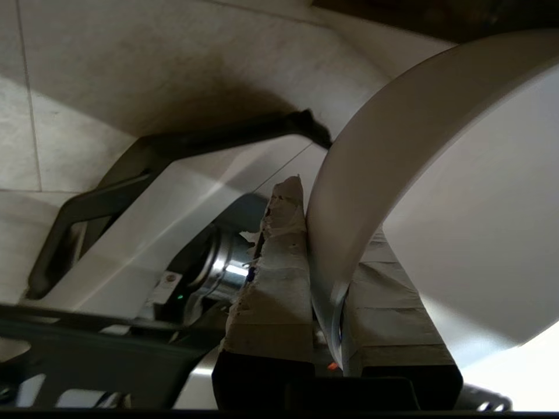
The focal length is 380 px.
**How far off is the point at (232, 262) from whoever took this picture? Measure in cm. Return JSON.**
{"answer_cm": 58.0}

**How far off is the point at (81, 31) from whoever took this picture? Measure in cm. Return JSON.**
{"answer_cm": 53.7}

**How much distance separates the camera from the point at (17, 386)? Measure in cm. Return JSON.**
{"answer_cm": 24.4}

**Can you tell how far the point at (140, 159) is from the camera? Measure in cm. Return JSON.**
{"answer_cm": 49.1}

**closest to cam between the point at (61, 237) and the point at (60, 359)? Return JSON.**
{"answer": "point at (60, 359)"}

